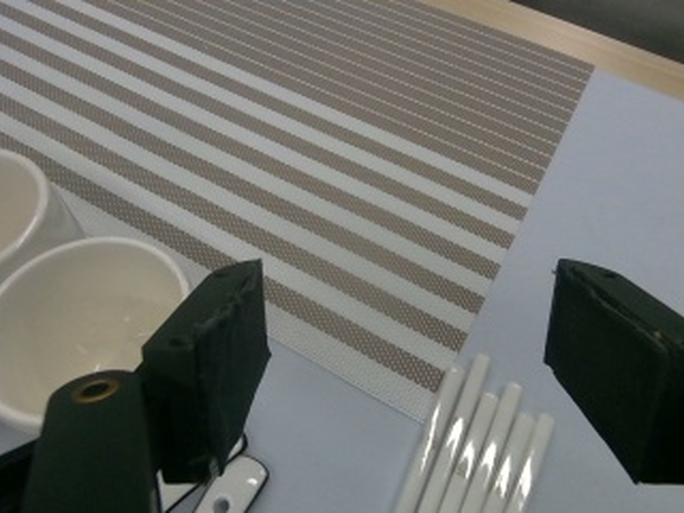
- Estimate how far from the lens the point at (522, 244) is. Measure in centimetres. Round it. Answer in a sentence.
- The point at (522, 244) sits about 25 centimeters away.
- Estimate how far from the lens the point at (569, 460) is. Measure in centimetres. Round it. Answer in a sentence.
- The point at (569, 460) sits about 19 centimeters away.
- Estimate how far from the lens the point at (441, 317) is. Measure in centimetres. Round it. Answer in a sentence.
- The point at (441, 317) sits about 22 centimeters away.
